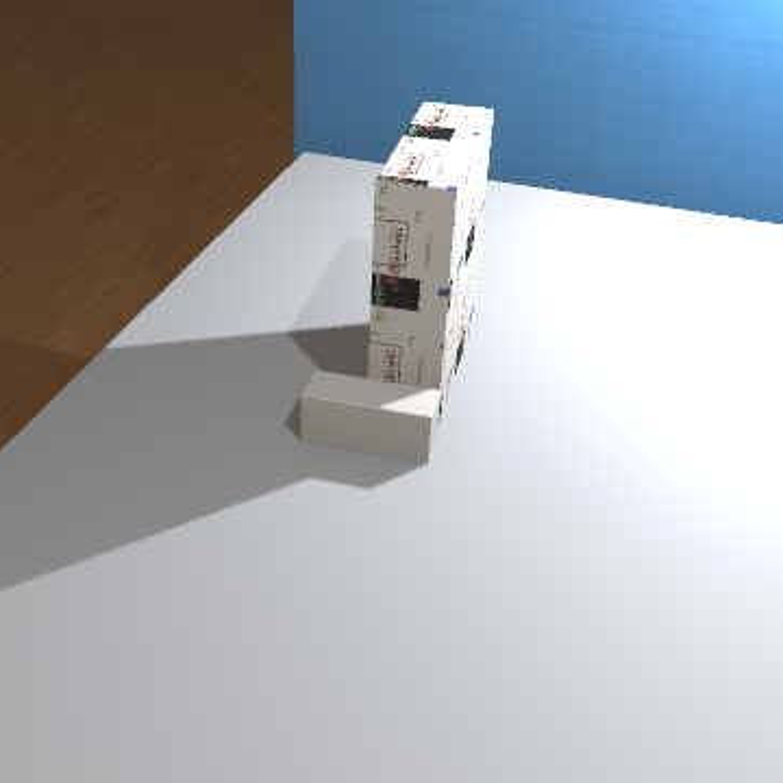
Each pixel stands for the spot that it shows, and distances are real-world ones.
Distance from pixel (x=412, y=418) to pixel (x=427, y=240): 5.3 inches
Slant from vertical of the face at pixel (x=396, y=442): 0 deg
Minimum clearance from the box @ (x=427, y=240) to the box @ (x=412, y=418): 0.2 inches
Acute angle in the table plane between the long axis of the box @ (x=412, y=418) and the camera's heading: 79 deg
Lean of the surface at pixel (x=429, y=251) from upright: 0 deg
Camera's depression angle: 35 deg
